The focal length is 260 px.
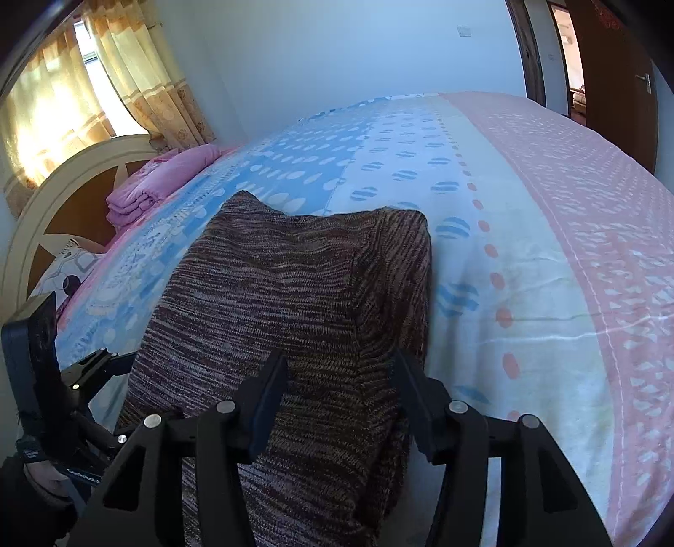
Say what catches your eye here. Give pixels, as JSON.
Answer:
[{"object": "knit", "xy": [294, 319]}]

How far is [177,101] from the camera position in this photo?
3.751 feet

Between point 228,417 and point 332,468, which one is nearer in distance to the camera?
point 228,417

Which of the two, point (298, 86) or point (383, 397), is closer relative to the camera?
point (383, 397)

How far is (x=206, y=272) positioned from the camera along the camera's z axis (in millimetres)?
186

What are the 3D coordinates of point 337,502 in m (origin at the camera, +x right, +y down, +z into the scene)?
(-0.001, 0.091, 0.083)

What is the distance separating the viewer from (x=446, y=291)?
0.155 m

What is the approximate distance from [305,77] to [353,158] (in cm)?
189.4

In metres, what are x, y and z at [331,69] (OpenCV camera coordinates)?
(-0.058, -1.684, 1.439)

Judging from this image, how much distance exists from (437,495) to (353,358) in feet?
0.269

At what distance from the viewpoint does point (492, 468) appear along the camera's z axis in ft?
0.259

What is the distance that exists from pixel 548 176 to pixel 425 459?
31.8cm

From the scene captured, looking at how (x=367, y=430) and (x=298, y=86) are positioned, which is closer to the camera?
(x=367, y=430)

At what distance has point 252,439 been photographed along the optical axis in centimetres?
6.4

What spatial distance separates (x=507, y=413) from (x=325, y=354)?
100 millimetres

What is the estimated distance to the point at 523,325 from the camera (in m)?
0.121

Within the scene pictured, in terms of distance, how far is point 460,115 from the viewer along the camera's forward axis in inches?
17.68

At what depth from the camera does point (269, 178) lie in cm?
45.6
